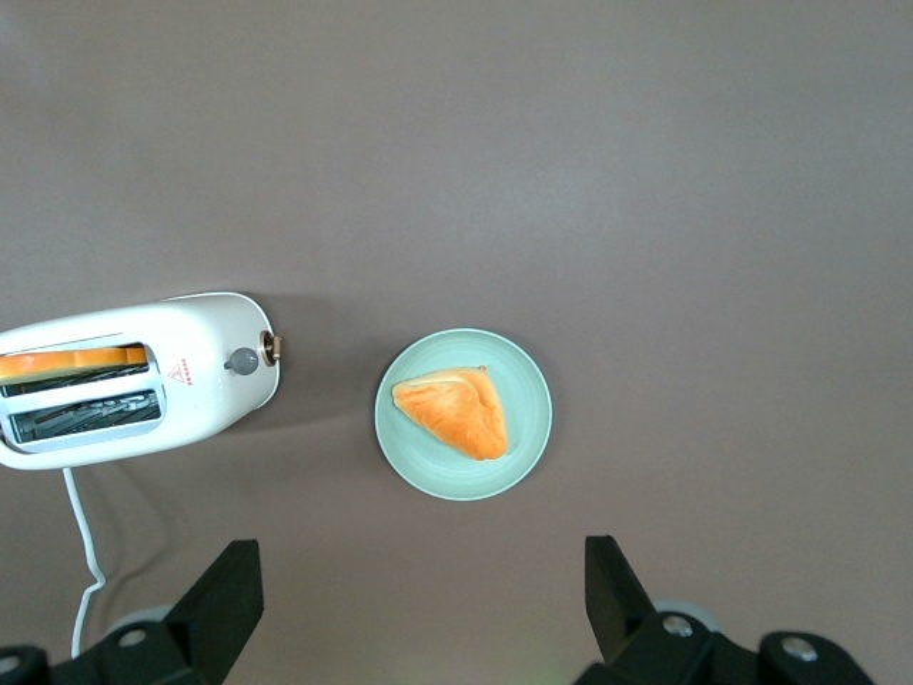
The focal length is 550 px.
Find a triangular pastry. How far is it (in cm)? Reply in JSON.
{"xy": [454, 414], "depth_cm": 59.9}
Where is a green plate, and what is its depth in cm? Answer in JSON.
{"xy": [532, 428], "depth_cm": 63.6}
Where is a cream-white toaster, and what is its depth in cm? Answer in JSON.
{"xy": [134, 381], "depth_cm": 47.2}
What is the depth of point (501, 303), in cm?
62.7
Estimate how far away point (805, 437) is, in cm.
65.7
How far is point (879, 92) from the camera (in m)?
0.607
